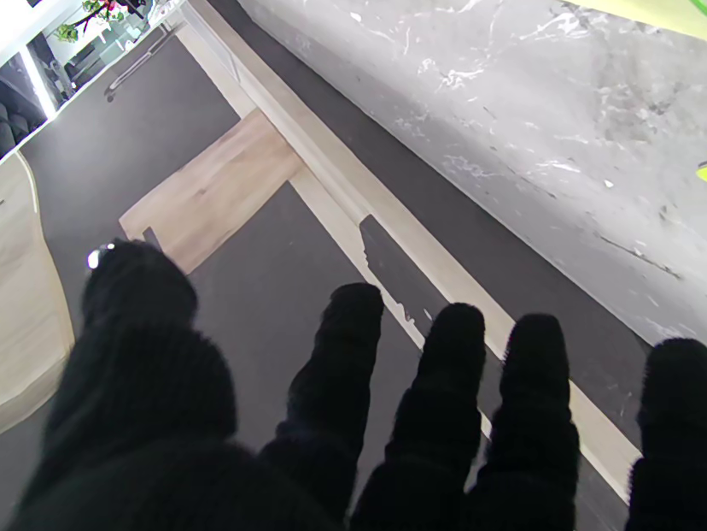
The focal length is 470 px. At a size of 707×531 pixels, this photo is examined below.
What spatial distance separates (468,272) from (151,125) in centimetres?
61.1

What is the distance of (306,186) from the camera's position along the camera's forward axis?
650mm

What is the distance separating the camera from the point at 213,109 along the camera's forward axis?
77.1 cm

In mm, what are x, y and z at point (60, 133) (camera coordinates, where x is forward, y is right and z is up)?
(884, -553, 248)

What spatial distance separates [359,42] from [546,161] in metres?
0.22

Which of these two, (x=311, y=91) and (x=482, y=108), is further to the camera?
(x=311, y=91)

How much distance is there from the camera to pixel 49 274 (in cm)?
73.4

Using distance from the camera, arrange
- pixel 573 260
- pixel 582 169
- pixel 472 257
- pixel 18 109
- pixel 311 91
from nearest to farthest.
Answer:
pixel 582 169, pixel 573 260, pixel 472 257, pixel 311 91, pixel 18 109

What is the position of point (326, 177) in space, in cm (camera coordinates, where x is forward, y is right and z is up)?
(64.4, -3.7, 12.1)

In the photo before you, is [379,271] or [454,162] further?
[379,271]

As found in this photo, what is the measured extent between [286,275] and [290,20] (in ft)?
1.03

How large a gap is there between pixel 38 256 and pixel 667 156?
33.65 inches

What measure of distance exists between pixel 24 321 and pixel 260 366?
412 mm

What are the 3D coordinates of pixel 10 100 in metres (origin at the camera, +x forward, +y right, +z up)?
(2.302, -1.687, 0.808)

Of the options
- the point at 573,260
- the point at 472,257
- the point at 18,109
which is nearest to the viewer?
the point at 573,260

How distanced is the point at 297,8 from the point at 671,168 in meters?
0.43

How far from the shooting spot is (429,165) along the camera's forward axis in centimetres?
55.8

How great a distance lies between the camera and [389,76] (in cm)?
44.0

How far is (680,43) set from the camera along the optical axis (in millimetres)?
166

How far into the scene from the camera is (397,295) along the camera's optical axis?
1.771 feet

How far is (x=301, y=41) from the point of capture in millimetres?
597

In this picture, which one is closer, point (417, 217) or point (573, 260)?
point (573, 260)

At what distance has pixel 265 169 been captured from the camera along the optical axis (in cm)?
68.3
